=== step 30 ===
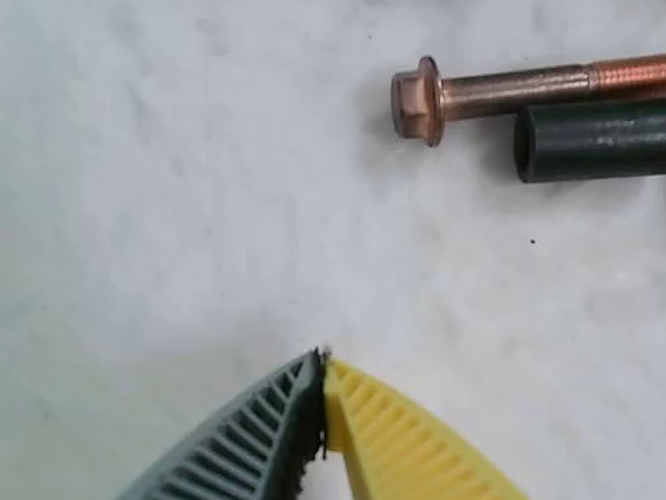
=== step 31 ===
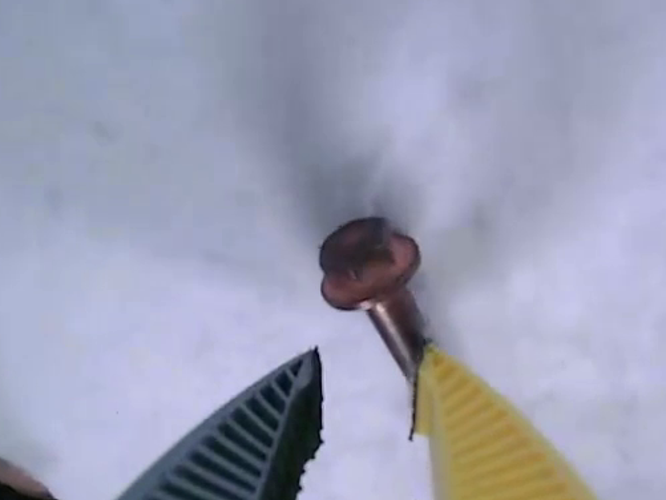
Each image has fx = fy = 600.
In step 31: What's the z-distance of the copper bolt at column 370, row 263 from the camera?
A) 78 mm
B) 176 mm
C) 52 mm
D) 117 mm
D)
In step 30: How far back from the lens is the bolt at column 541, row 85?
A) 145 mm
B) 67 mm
A)
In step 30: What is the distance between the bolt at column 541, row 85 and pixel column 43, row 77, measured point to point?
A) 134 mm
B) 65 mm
A)
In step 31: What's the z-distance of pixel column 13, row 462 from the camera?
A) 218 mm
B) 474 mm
A)
